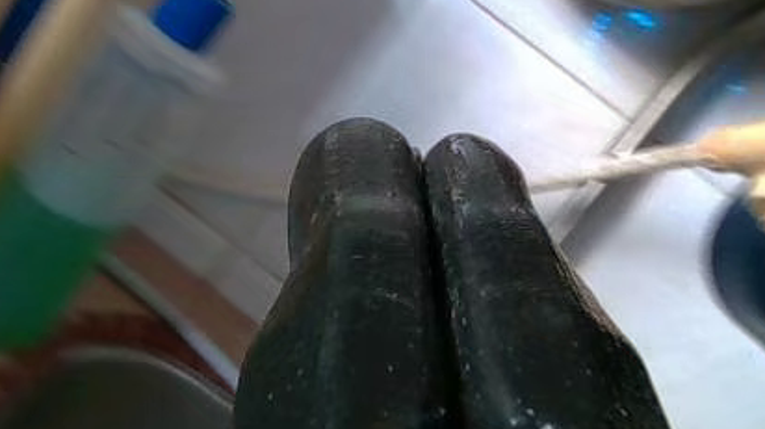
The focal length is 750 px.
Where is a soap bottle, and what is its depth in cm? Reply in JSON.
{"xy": [47, 221], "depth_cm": 33.6}
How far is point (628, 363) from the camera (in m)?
0.06
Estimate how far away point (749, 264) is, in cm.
47.1
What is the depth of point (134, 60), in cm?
32.2
